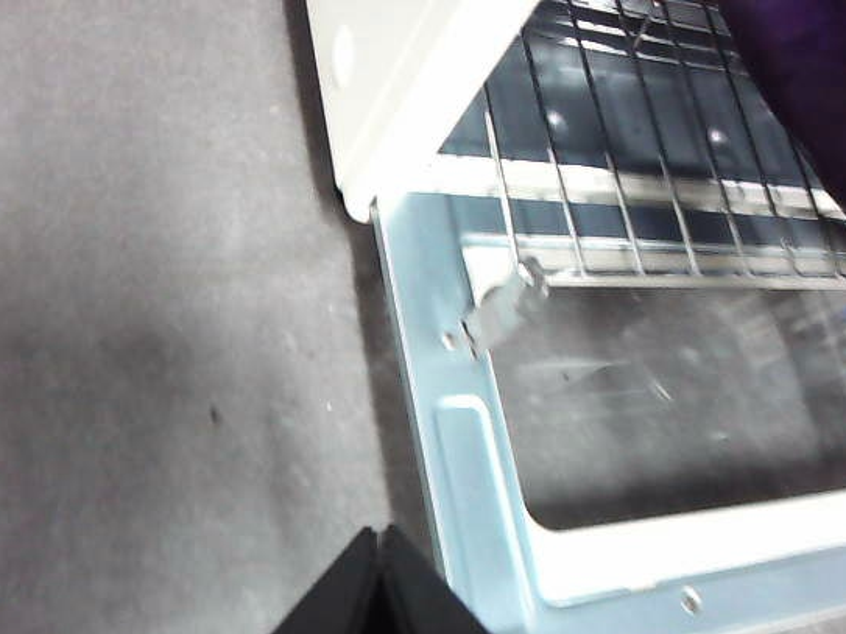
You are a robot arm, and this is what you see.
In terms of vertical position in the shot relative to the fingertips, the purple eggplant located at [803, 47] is further up.
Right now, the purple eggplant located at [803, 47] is 0.250 metres from the gripper tips.
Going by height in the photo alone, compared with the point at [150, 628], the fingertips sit higher.
